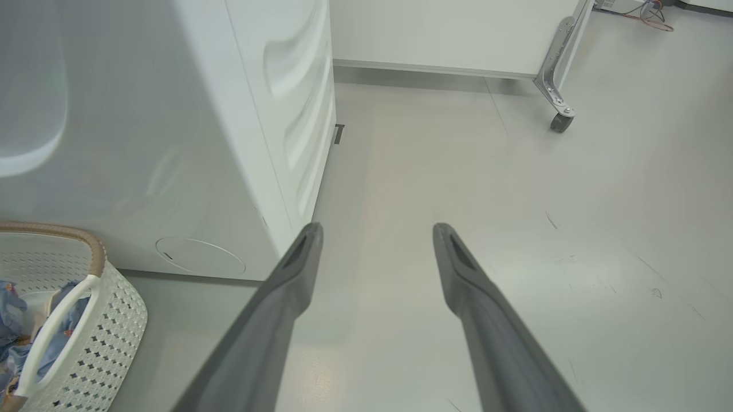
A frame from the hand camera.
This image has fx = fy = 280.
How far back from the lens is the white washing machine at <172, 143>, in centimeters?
21.9 centimeters
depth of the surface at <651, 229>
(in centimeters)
52.8 centimeters
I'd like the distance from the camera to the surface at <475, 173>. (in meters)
0.615 meters
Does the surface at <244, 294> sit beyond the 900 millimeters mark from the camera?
no
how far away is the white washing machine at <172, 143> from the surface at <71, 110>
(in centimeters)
7.1 centimeters
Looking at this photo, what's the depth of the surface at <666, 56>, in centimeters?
117.2 centimeters
